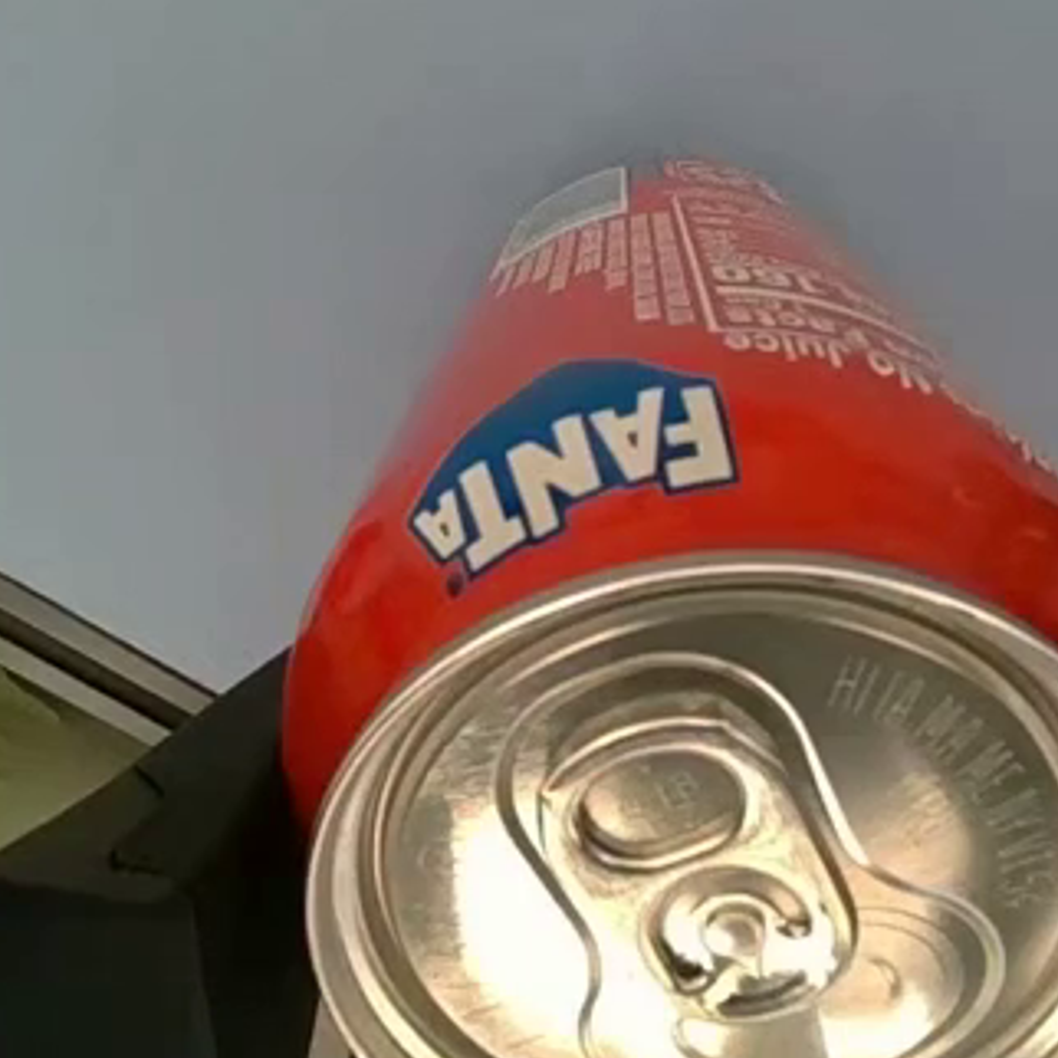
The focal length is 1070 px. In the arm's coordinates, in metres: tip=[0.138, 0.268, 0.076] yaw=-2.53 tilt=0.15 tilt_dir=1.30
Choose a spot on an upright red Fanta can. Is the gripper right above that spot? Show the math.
Upright red Fanta can: at (724, 721)
Where the gripper would land: (694, 707)
Error right in the image ≈ 0.002 m
Error up in the image ≈ 0.025 m
Image right, in the arm's axes = (cos(yaw), sin(yaw)) = (cos(-2.53), sin(-2.53)) = (-0.819, -0.574)
Image up, in the arm's axes = (-sin(yaw), cos(yaw)) = (0.574, -0.819)
Move = error right * image right + error up * image up = 0.002 * (-0.819, -0.574) + 0.025 * (0.574, -0.819) = (0.013, -0.022) m
Target = tip + move = (0.138, 0.268) + (0.013, -0.022) = (0.151, 0.246) m
Distance to move = sqrt(0.013^2 + (-0.022)^2) = 0.026 m
Lined up (within 0.02 m)? 0.026 >= 0.02, so no
